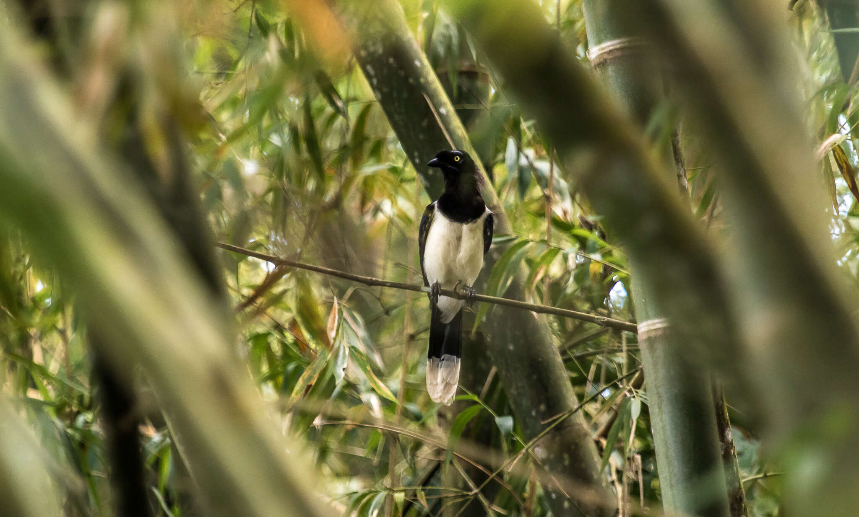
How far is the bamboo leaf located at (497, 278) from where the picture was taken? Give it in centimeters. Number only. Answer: 139.5
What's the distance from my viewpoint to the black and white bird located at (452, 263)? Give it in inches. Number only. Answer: 74.3
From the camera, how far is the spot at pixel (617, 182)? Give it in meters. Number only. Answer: 0.785
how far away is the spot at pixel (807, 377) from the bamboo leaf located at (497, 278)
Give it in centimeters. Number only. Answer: 65.8
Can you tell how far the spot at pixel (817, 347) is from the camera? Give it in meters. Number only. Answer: 0.759
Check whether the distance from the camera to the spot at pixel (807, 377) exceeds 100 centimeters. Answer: No
